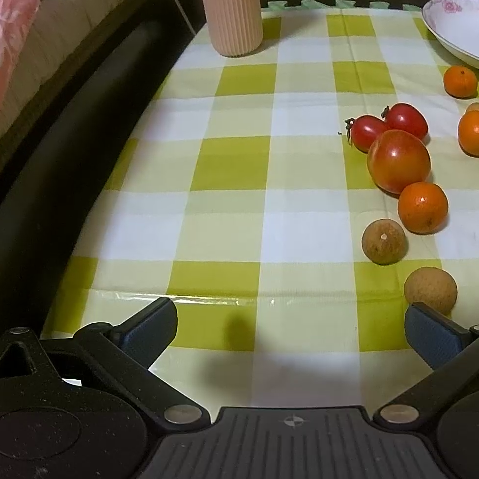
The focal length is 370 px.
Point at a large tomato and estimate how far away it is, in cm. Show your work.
Location: (399, 160)
Edges: (382, 133), (410, 184)
Span in the image = √((410 − 382)² + (184 − 133)²) = 58 px
True span ≈ 3.8 cm
Depth = focal length × true span ÷ span in the image = 370 × 3.8 ÷ 58 = 24.2 cm
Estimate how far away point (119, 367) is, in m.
0.07
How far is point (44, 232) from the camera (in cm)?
21.9
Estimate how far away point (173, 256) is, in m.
0.23
